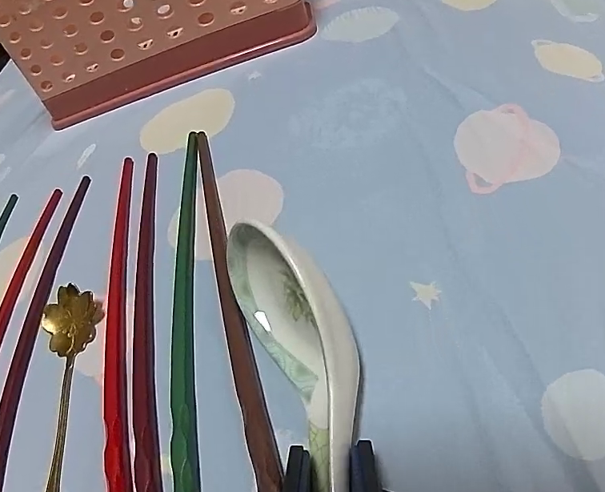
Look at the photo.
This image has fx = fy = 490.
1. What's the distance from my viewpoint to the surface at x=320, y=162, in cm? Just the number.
19.4
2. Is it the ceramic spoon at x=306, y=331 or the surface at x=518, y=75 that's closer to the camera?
ceramic spoon at x=306, y=331
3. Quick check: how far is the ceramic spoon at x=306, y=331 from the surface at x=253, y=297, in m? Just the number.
0.023
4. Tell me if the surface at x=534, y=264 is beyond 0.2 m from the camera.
No
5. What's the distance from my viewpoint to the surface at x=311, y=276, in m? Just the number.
0.145
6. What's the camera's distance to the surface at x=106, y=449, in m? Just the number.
0.139
